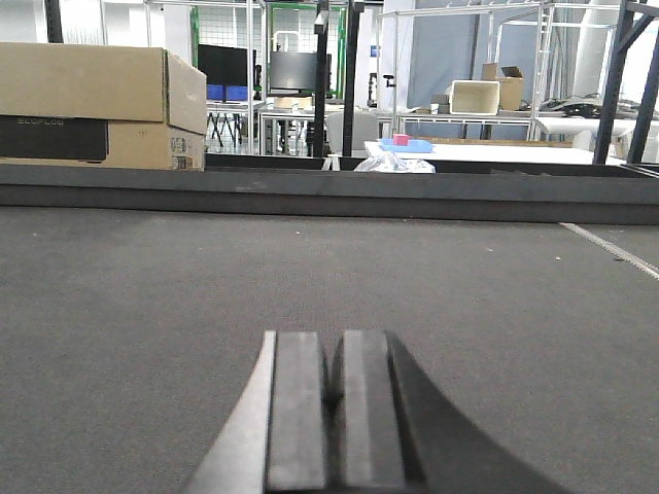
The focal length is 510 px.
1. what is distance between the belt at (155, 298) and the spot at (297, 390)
That's roughly 51.3 centimetres.
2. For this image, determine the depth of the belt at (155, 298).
About 57.1 centimetres.
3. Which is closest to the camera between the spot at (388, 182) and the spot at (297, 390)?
The closer one is the spot at (297, 390).
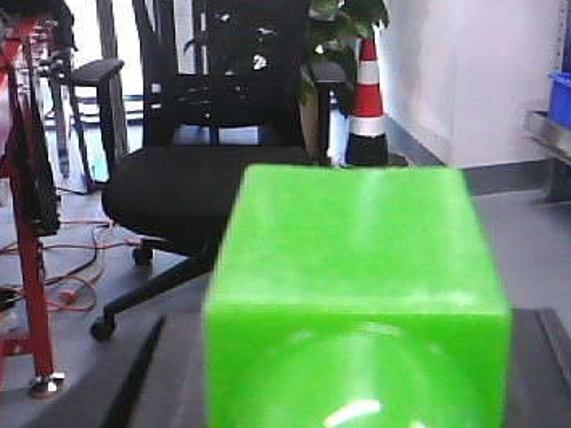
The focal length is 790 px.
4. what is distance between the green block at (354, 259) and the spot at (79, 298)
That's roughly 217.8 centimetres.
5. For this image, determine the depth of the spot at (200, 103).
About 213.8 centimetres.
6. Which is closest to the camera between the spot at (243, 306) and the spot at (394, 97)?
The closer one is the spot at (243, 306).
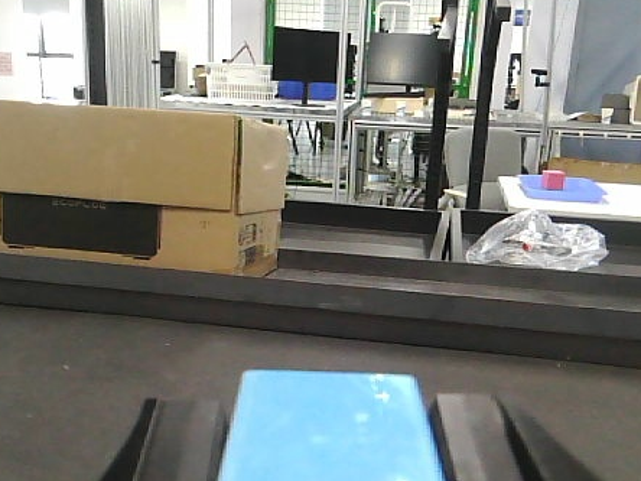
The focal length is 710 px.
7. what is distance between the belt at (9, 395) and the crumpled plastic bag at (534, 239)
That's roughly 113.9 centimetres.
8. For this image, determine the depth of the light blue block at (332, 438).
About 9.8 centimetres.
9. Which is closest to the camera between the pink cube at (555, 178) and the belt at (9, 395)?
The closer one is the belt.
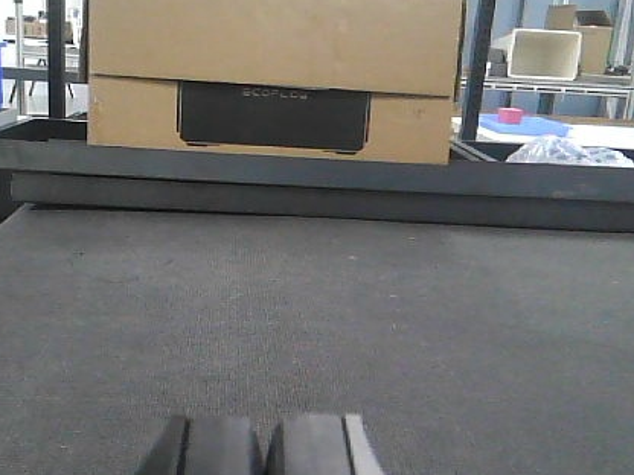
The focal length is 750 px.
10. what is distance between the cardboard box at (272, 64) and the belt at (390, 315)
That's roughly 40.8 centimetres.
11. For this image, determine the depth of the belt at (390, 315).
About 64.6 centimetres.
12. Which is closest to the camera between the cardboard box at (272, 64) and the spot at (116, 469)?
The closer one is the spot at (116, 469).
